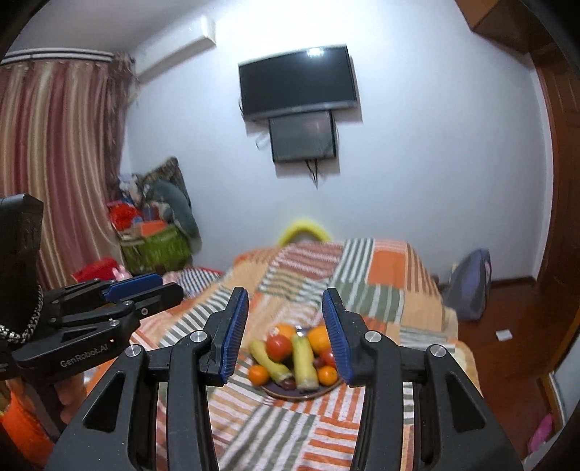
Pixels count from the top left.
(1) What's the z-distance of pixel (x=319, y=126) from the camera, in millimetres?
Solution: Roughly 1176 millimetres.
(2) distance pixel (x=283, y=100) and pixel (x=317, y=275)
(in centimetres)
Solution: The distance is about 108.6 centimetres.
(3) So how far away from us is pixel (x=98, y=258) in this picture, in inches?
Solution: Maybe 52.6 inches.
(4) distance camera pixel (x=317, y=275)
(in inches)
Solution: That's 26.3 inches.
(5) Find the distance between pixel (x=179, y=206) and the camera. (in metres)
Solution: Pixel (x=179, y=206) sits about 1.578 metres away.
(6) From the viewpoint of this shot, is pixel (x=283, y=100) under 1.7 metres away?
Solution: yes
